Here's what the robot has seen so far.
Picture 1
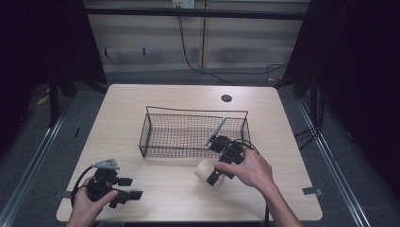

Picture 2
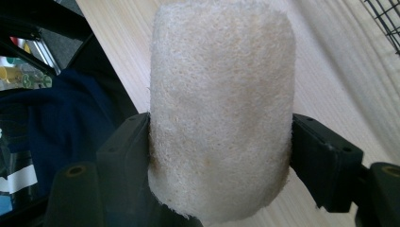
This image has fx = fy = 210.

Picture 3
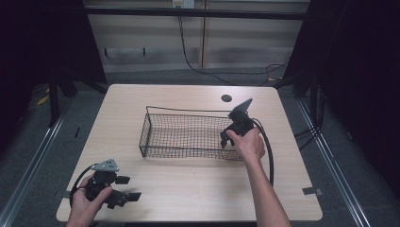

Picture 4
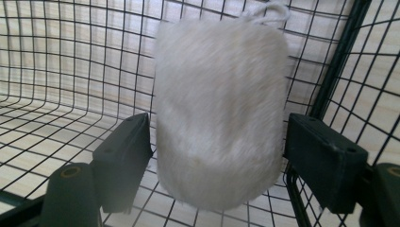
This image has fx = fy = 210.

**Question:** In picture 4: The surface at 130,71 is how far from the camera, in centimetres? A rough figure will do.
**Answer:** The camera is 15 cm from the surface at 130,71.

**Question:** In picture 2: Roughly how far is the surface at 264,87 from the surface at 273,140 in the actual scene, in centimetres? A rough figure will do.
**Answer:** About 2 cm, straight-line.

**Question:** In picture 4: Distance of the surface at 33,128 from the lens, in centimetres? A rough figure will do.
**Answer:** 19 cm from the camera.

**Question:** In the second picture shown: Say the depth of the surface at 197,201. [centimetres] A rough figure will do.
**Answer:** The surface at 197,201 sits about 8 cm away.

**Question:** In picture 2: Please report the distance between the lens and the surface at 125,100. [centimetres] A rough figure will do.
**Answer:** 31 cm from the camera.

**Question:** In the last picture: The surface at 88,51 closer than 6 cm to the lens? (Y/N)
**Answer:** N

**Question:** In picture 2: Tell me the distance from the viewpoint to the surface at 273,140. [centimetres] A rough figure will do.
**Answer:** 8 cm.

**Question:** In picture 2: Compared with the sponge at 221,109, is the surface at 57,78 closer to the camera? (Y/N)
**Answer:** N

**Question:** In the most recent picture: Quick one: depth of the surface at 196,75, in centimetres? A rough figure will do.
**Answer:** The depth is 7 cm.

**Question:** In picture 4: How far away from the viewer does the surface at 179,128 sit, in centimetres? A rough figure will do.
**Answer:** That's 7 cm.

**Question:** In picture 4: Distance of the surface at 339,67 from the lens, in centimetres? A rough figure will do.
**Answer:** Somewhere near 12 cm.

